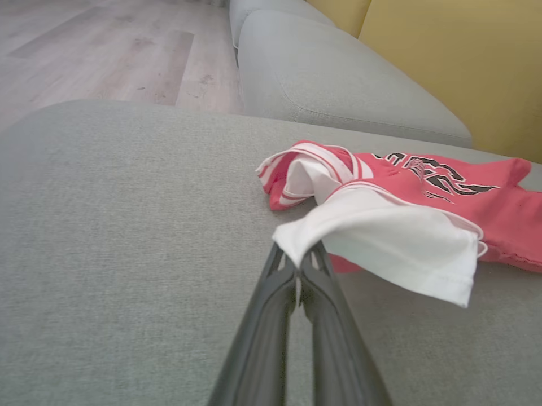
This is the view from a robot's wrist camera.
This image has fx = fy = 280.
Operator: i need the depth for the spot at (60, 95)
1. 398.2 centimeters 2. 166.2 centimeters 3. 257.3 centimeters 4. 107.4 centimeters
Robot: 4.
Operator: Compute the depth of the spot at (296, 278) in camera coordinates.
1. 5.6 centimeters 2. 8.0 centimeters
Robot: 2.
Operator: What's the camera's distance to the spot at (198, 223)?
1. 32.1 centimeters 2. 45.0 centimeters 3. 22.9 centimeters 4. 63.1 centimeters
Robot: 3.
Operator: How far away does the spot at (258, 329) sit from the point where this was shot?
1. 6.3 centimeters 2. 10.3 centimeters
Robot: 1.
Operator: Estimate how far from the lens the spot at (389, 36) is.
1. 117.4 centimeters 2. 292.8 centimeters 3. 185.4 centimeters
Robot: 1.
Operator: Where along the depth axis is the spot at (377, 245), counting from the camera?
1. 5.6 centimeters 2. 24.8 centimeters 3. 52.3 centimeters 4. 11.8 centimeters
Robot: 4.
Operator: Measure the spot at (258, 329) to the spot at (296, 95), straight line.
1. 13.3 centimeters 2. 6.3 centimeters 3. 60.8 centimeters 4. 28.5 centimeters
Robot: 3.
